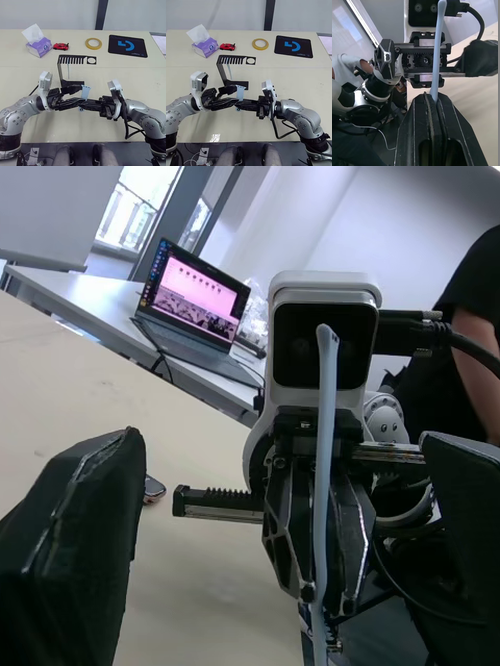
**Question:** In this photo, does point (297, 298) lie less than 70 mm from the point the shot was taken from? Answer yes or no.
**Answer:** no

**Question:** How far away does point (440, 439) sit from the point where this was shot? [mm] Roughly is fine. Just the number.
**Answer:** 95

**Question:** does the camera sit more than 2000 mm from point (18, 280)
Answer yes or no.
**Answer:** no

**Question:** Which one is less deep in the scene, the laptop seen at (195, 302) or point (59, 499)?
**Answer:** point (59, 499)

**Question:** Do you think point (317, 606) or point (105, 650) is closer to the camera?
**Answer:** point (105, 650)

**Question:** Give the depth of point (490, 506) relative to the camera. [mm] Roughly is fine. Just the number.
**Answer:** 74

